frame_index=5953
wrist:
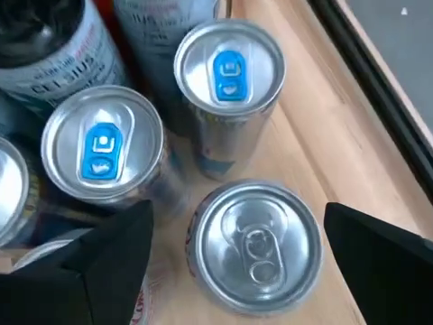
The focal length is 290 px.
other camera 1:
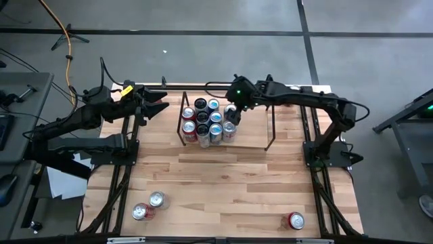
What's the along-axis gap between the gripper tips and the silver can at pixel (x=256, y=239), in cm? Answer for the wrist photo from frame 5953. About 0.9 centimetres.
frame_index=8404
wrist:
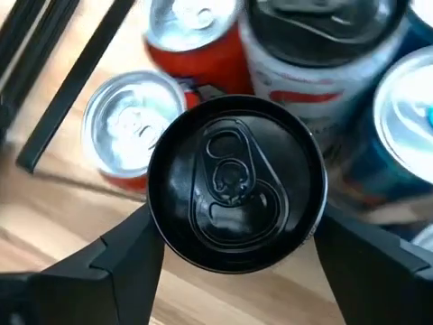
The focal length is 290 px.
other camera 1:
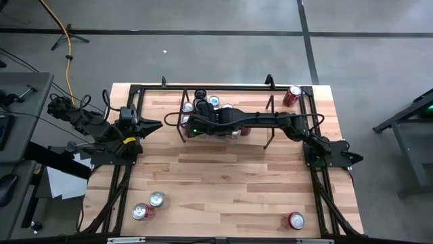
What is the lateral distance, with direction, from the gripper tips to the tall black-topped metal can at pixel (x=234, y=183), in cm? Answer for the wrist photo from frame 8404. Left by 0.6 centimetres.
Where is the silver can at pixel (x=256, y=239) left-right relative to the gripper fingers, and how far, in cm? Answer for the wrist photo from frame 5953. Right by 0.5 centimetres.
